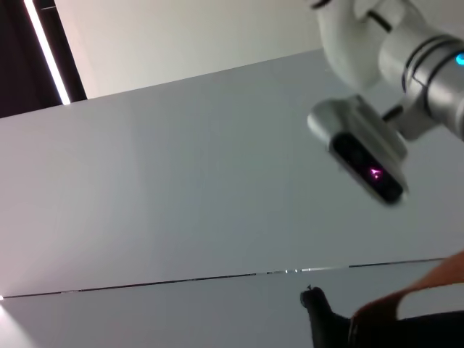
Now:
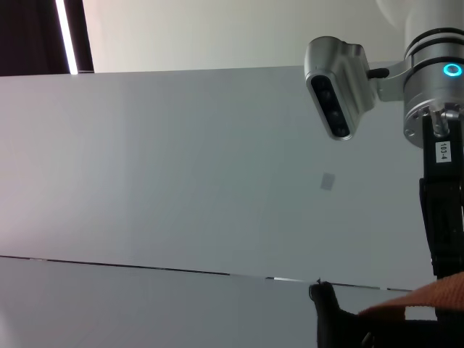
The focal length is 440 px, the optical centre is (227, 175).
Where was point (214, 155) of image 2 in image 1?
[225, 158]
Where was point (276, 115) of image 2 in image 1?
[281, 108]
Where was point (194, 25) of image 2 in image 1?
[178, 37]
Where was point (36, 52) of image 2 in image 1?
[26, 90]
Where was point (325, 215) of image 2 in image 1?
[346, 199]
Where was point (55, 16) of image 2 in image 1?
[39, 52]
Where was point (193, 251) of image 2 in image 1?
[219, 257]
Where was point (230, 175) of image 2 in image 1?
[245, 175]
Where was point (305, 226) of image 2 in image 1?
[328, 213]
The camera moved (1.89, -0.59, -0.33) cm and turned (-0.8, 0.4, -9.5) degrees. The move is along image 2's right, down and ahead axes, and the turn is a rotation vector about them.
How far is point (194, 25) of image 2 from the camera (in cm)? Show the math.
Match in image 1: (178, 37)
Lens distortion: small
Corrected for the turn = (178, 37) rotated by (0.8, -0.4, 9.5) degrees = (199, 24)
Shift in x = 199 - 194 = 5 px, too small to triangulate
Estimated depth ≈ 193.6 cm
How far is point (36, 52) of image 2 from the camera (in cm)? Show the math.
Match in image 1: (26, 90)
Lens distortion: small
Corrected for the turn = (26, 90) rotated by (0.8, -0.4, 9.5) degrees = (39, 51)
Shift in x = 39 - 36 = 3 px, too small to triangulate
Estimated depth ≈ 260.1 cm
